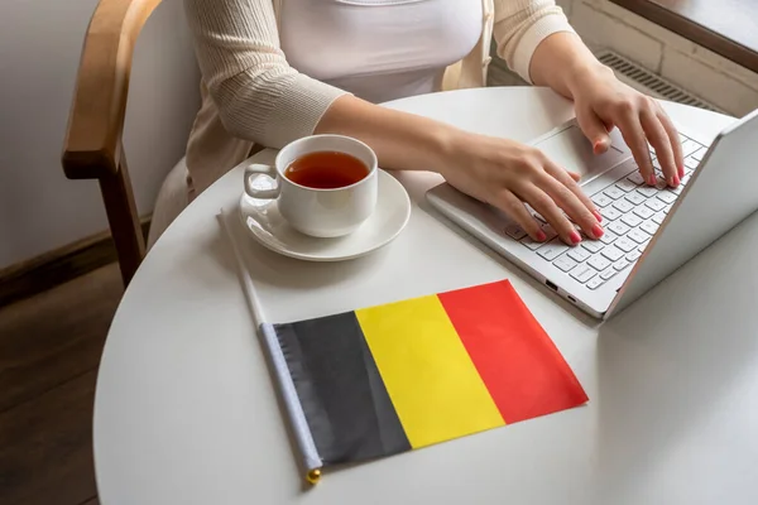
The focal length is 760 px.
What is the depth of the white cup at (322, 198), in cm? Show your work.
Edges: (244, 185), (377, 185)
Real span ≈ 13.3 cm
Span in the image = 377 − 244 = 133 px
Depth = focal length × real span ÷ span in the image = 760 × 13.3 ÷ 133 = 76.0 cm
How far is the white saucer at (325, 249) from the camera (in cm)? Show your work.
Edges: (250, 233), (411, 207)
Real span ≈ 16.9 cm
Span in the image = √((411 − 250)² + (233 − 207)²) = 163 px
Depth = focal length × real span ÷ span in the image = 760 × 16.9 ÷ 163 = 78.8 cm
